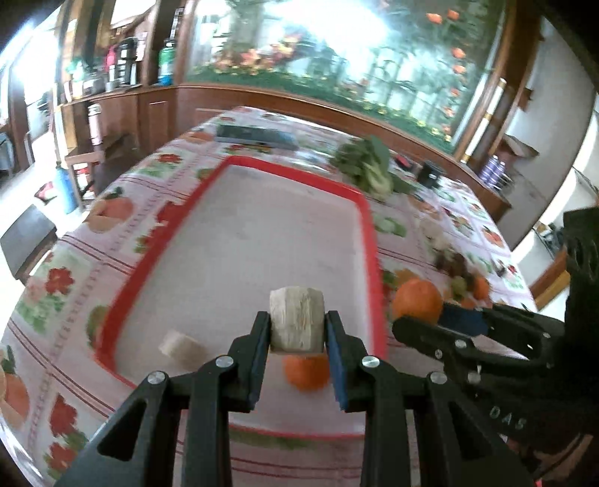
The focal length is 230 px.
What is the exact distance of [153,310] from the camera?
155 mm

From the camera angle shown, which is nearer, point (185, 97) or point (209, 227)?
point (209, 227)

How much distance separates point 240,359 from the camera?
0.081m

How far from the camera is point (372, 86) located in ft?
3.224

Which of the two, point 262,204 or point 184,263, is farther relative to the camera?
point 262,204

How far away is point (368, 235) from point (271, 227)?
0.110 meters

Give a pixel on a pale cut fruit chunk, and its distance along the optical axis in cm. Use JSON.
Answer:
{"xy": [297, 318], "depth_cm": 10.7}

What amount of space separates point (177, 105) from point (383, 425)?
1.535 meters

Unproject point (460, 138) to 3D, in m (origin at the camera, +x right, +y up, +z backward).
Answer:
(1.069, 0.776, -1.063)

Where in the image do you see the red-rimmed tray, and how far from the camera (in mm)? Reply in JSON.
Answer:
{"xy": [286, 171], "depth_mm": 303}

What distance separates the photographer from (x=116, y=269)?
167mm

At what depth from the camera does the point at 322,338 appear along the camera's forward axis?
108 mm

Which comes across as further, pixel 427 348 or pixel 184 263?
pixel 184 263

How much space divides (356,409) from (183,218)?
0.224 metres

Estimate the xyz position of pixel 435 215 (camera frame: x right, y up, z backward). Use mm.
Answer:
(288, 89, -407)

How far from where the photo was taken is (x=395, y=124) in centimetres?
109.2

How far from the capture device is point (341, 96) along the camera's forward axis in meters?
1.025

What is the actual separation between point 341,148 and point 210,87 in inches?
40.49

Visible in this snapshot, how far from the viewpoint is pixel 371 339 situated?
0.180 m
